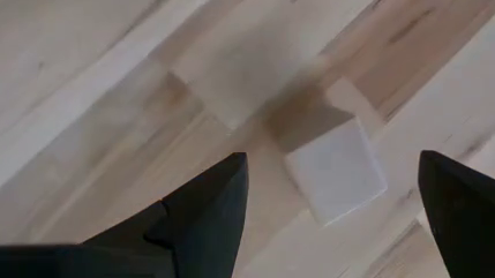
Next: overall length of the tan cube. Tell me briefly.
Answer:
The estimated length of the tan cube is 1.8 inches.
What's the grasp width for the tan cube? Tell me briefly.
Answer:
In reality, the tan cube is 1.2 inches wide.
